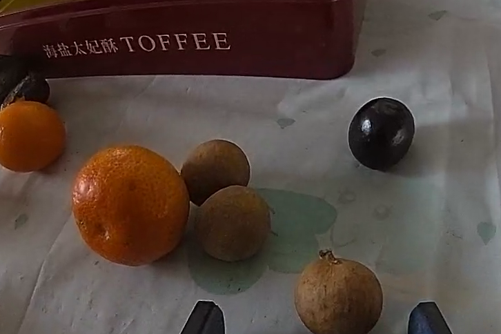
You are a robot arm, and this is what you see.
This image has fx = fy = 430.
The small brown fruit @ (338, 296) — depth, in centimeters? No need to be exact.
11
Can you estimate how wide the dark round fruit @ (380, 131) actually is, in centimeters? No need to be exact.
2
What distance separates the dark round fruit @ (380, 131) from the camera, in centimeters? No need to be exact.
15
